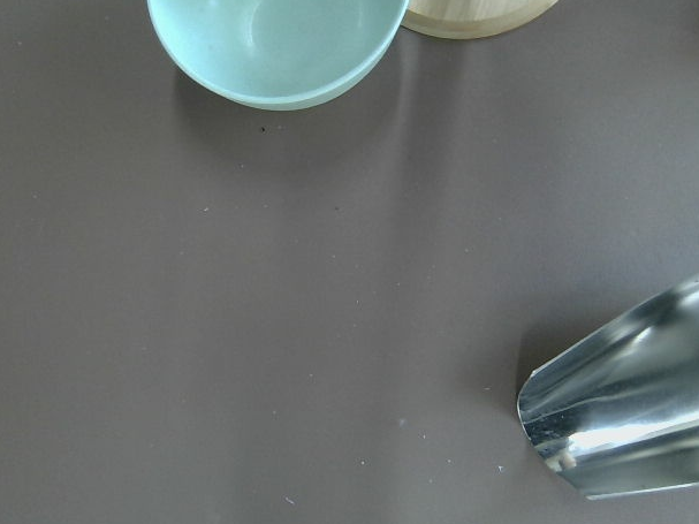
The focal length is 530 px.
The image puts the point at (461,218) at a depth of 30.3cm.
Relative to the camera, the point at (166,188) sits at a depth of 32.0cm.
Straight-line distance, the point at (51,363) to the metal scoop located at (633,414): 33.0cm.
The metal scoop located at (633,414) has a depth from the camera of 27.3cm.
